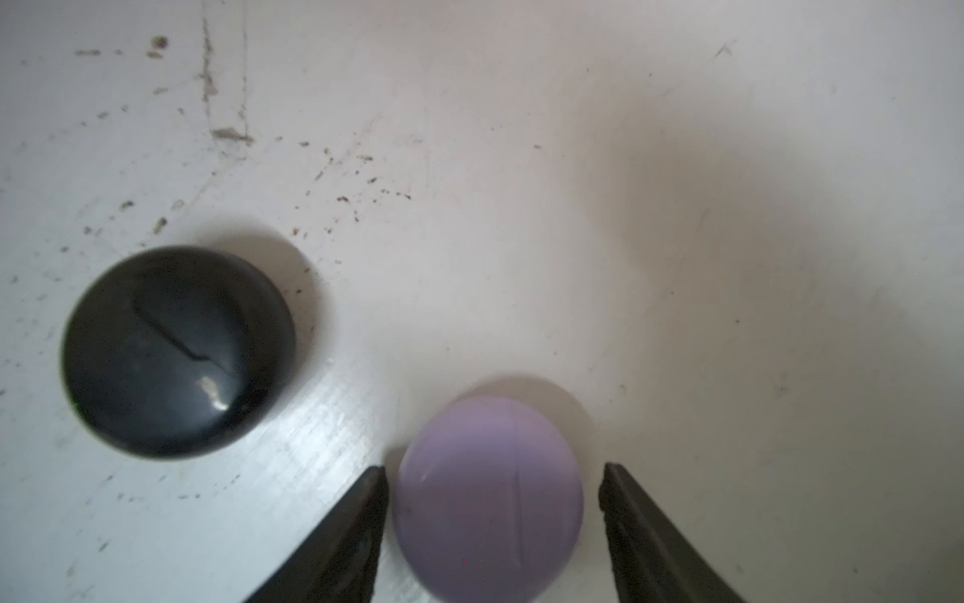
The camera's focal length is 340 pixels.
Pointing the fingers straight at the black charging case at pixel column 177, row 349 calls for a shift of 7.2cm left and 4.1cm up.
From the fingertips, the distance to the lavender charging case at pixel column 487, row 501 comes to 1.3cm.
